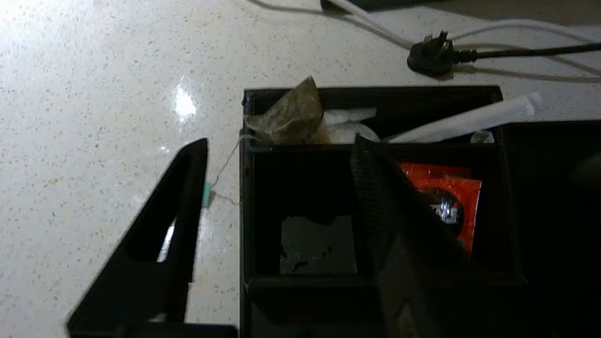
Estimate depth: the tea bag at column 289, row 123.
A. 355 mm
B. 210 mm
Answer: B
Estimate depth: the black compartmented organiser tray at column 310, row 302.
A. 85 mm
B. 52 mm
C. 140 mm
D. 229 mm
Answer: D
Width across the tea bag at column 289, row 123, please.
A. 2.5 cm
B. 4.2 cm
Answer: B
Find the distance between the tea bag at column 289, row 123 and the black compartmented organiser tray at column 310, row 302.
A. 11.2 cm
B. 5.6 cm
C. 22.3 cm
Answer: A
